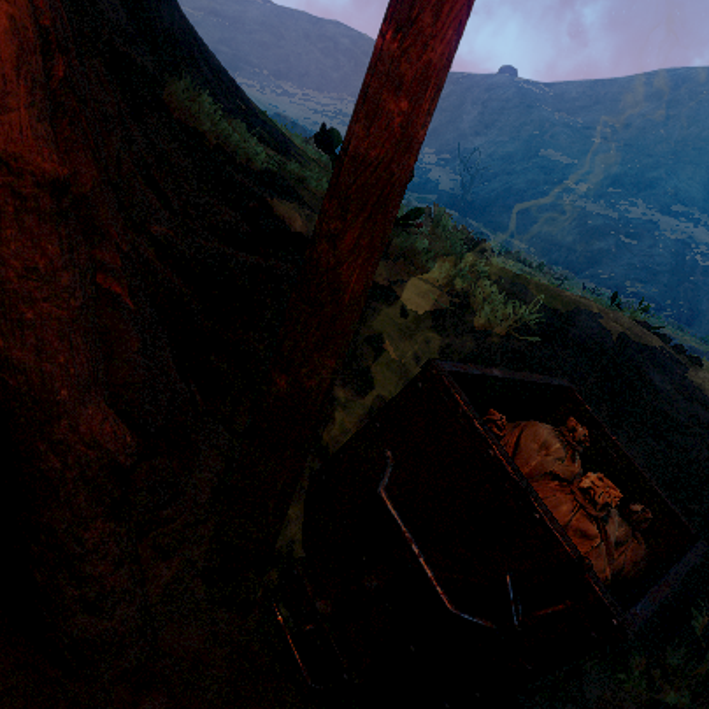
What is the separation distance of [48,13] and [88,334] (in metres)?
1.11

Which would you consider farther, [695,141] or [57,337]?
[695,141]

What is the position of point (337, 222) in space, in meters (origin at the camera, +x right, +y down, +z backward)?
(-0.06, -0.45, -1.96)

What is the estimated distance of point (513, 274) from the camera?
5.47 metres

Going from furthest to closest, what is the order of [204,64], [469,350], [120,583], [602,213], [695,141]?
[695,141], [602,213], [204,64], [469,350], [120,583]

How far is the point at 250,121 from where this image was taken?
6693mm

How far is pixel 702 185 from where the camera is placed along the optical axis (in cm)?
6521

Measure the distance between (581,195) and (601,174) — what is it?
257 inches

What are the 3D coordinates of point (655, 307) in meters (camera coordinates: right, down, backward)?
(21.20, -3.16, -41.50)

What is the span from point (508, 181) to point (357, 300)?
64.3m

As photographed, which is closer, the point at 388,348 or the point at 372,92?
the point at 372,92

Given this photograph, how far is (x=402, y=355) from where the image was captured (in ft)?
12.0

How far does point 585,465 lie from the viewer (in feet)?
9.85

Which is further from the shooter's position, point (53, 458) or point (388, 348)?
point (388, 348)

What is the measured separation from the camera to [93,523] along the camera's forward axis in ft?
5.80

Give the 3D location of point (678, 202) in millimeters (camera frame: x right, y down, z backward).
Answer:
(33020, -15375, -60937)

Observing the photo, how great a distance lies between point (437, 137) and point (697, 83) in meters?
36.0

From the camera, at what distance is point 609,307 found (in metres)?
6.42

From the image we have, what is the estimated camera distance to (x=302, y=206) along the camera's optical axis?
14.0ft

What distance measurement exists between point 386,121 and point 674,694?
344cm

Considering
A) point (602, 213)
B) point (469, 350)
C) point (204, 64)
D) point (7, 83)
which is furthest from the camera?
point (602, 213)

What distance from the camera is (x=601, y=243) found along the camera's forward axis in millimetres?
48503

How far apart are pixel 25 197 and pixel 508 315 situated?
3.68 meters
